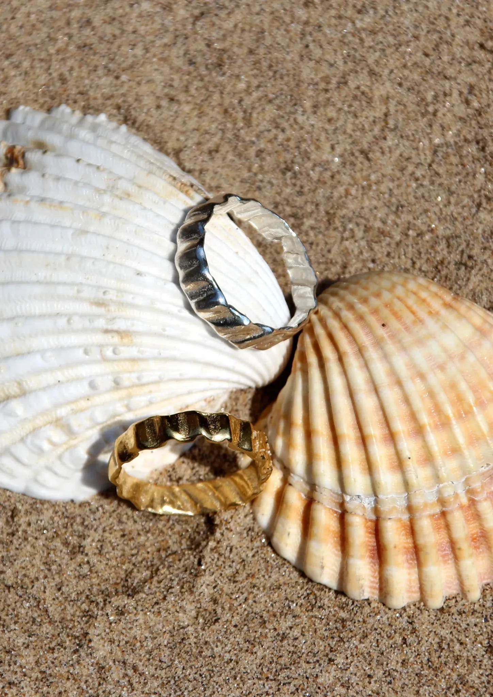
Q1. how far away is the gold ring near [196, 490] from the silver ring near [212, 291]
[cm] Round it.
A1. 3 cm.

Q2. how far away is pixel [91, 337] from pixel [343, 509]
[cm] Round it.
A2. 4 cm.

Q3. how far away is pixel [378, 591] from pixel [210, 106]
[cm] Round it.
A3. 7 cm.

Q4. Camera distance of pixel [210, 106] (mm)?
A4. 140 mm.

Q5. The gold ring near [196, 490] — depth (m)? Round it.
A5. 0.13 m.

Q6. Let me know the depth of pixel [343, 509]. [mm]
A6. 126 mm.

